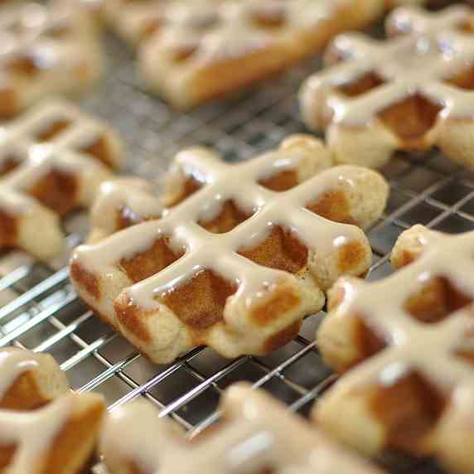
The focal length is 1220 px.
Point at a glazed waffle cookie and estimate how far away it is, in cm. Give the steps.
Location: (227, 250)
Opposite edges: (83, 297), (386, 195)
Apparent span = sqrt((386 - 83)**2 + (297 - 195)**2) = 320 px
Physical span ~ 7.0 cm
Depth = focal length * physical span / apparent span = 1220 * 7.0 / 320 = 26.7 cm
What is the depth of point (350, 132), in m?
0.293
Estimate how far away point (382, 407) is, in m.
0.221
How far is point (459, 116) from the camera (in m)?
0.282
